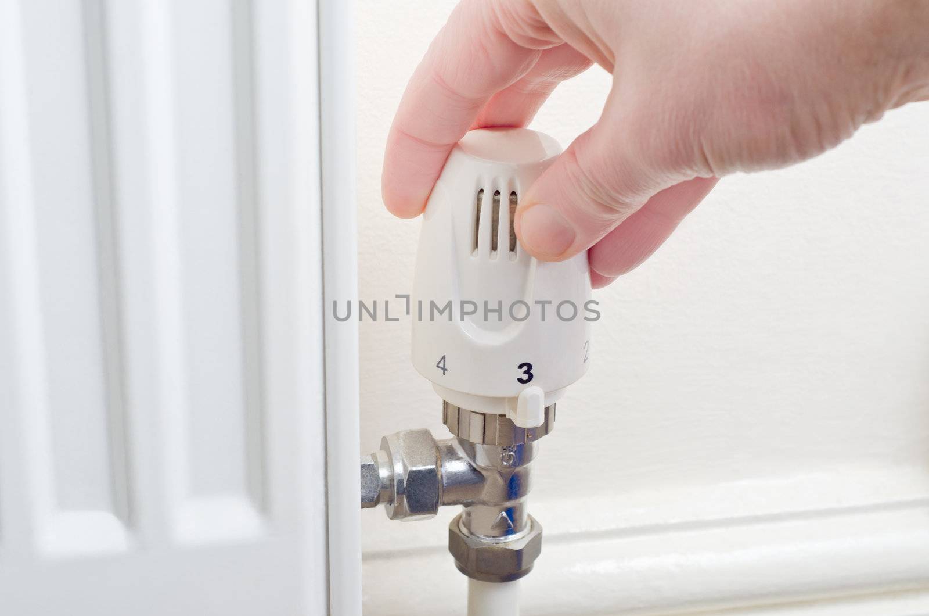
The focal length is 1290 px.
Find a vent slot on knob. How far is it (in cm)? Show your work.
Position in the image: (478, 219)
Edge pixels: (475, 253), (481, 189)
Apparent size = sqrt((481 - 475)**2 + (253 - 189)**2) = 64 px
Actual size ~ 1.8 cm
Distance = focal length * actual size / apparent size = 1290 * 1.8 / 64 = 36.3 cm
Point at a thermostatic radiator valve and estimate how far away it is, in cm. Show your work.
Position in the image: (484, 355)
Edge pixels: (469, 575), (506, 128)
Apparent size = sqrt((506 - 469)**2 + (575 - 128)**2) = 449 px
Actual size ~ 12.6 cm
Distance = focal length * actual size / apparent size = 1290 * 12.6 / 449 = 36.2 cm
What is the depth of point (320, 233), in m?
0.33
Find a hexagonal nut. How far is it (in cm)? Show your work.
Position in the image: (494, 554)
Edge pixels: (449, 551), (539, 554)
Apparent size = sqrt((539 - 449)**2 + (554 - 551)**2) = 90 px
Actual size ~ 2.8 cm
Distance = focal length * actual size / apparent size = 1290 * 2.8 / 90 = 40.1 cm
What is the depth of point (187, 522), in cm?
33.8
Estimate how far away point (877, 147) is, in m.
0.51
